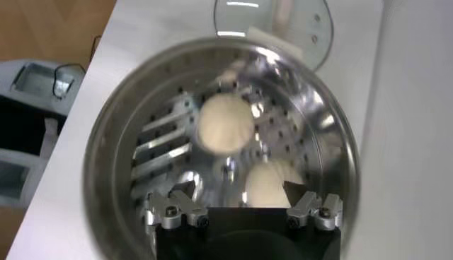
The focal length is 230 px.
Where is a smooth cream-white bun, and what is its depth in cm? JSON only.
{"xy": [225, 121], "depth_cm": 28.0}
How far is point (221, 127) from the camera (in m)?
0.281
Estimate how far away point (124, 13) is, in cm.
47.9
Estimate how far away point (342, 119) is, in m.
0.269
